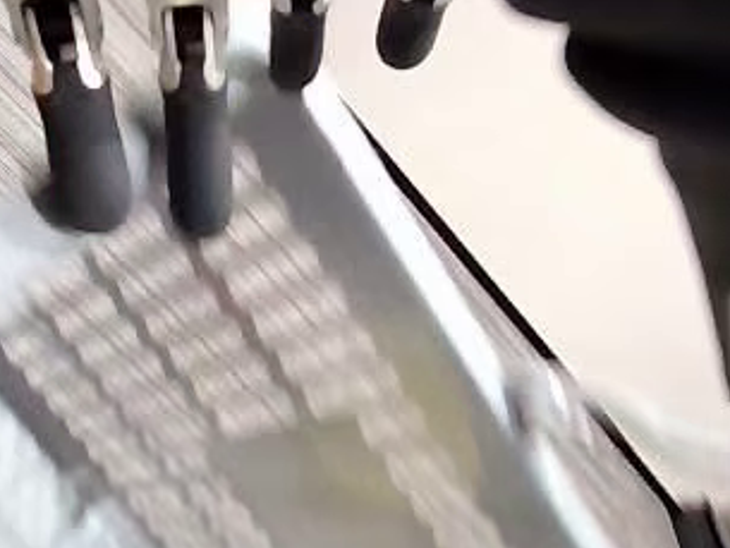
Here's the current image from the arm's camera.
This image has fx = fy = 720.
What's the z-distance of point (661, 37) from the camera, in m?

Approximately 0.083 m.

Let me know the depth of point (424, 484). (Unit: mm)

Approximately 247 mm.

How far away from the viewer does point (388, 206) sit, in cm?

Approximately 19.2 cm.

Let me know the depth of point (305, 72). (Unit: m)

Approximately 0.163 m.

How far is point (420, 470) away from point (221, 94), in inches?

Approximately 5.9 in.

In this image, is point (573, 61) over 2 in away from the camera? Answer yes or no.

Yes.

